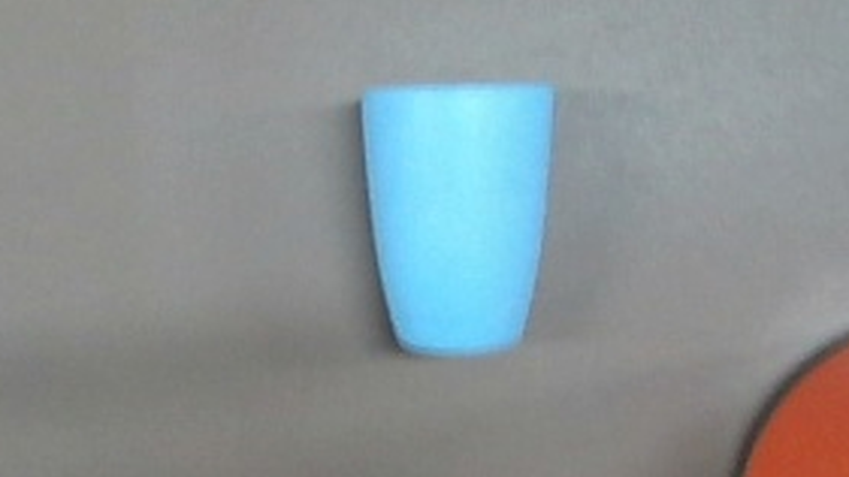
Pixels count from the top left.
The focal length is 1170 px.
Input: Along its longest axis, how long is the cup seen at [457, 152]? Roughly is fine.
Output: 109 mm
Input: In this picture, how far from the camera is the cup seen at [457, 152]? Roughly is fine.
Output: 449 mm
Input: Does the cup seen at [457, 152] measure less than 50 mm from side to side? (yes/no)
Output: no
